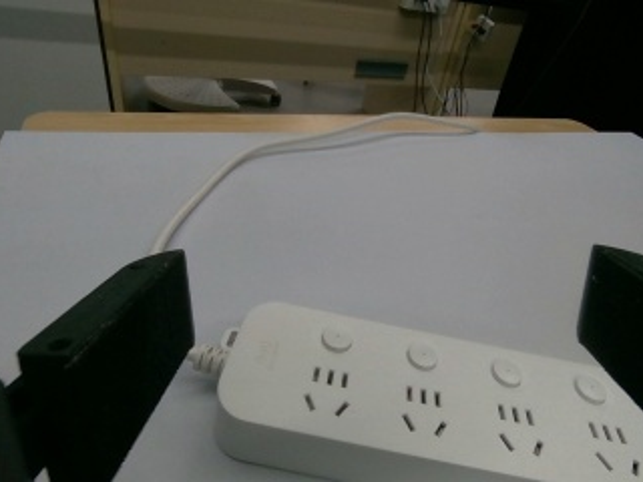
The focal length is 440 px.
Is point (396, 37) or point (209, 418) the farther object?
point (396, 37)

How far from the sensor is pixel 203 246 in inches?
11.69

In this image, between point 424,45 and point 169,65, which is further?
point 424,45

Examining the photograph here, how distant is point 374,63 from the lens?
1.52m

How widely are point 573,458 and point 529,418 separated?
0.02 meters

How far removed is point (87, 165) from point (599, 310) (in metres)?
0.37

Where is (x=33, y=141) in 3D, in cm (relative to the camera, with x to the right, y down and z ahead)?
(-24.3, -8.4, 37.6)

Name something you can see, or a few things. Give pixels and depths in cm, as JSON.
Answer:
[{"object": "power strip", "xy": [437, 400], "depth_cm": 19.0}]

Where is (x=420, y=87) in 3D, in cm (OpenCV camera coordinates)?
(37.4, -57.8, 162.4)

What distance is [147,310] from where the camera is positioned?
0.259ft

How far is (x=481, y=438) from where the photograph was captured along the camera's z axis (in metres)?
0.18

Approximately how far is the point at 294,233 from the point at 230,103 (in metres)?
1.61

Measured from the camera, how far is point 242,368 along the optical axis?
0.616ft

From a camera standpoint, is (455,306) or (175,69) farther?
(175,69)

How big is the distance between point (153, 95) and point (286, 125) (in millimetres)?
1468

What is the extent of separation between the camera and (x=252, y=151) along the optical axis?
15.73 inches

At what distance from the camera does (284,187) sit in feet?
1.23

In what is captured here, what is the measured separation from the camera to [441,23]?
4.889 ft
